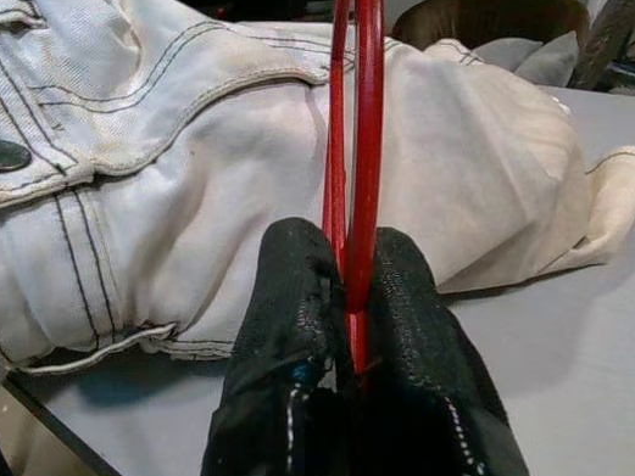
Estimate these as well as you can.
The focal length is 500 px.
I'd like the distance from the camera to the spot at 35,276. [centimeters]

About 14.4 centimeters.

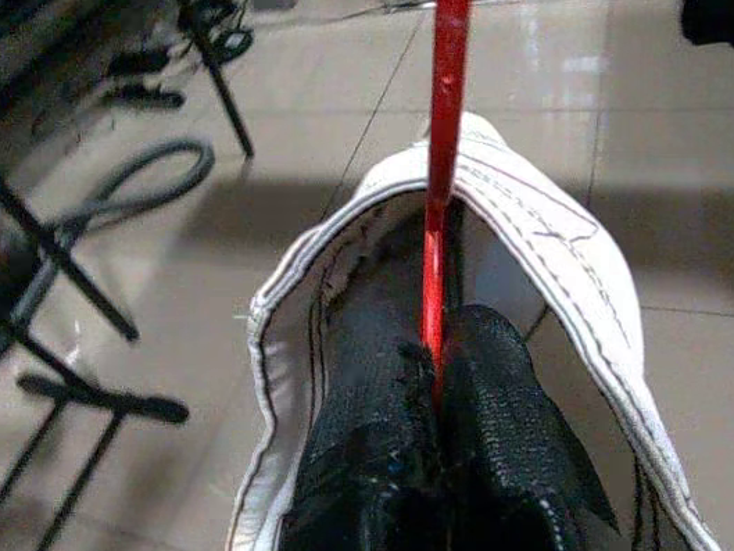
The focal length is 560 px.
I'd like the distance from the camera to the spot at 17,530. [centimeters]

About 88.1 centimeters.

